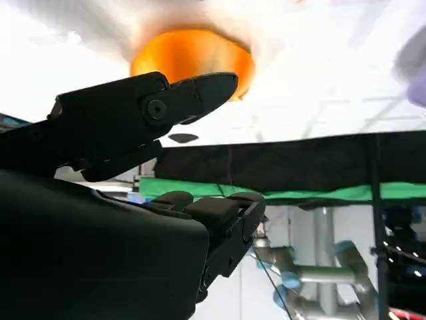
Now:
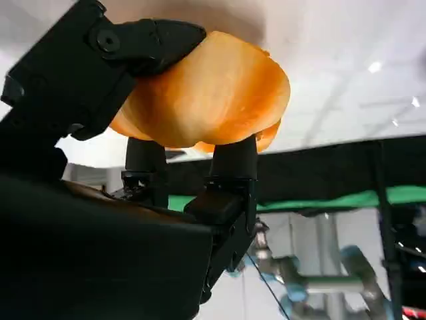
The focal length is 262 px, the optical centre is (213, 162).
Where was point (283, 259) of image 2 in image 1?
[280, 249]
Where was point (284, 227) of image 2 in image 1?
[283, 217]
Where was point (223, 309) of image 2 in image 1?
[220, 294]
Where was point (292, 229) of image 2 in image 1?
[290, 219]
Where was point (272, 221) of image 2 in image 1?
[271, 212]
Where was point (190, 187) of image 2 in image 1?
[197, 174]
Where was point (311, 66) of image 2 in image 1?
[311, 65]
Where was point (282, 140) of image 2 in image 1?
[284, 130]
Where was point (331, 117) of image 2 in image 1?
[328, 110]
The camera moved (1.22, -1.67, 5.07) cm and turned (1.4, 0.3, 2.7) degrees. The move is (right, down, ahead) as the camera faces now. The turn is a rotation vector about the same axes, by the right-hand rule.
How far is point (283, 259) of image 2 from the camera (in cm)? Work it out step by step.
Match in image 1: (280, 249)
Lens distortion: small
With the camera's turn undone = (280, 249) rotated by (-1.4, -0.3, -2.7) degrees = (283, 253)
Parallax in y = 253 − 259 = -6 px, too small to triangulate
Depth by eye ≈ 116.4 cm
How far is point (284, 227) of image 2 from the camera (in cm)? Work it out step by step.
Match in image 1: (283, 217)
Lens distortion: small
With the camera's turn undone = (283, 217) rotated by (-1.4, -0.3, -2.7) degrees = (285, 220)
Parallax in y = 220 − 227 = -7 px, too small to triangulate
Depth by eye ≈ 147.9 cm
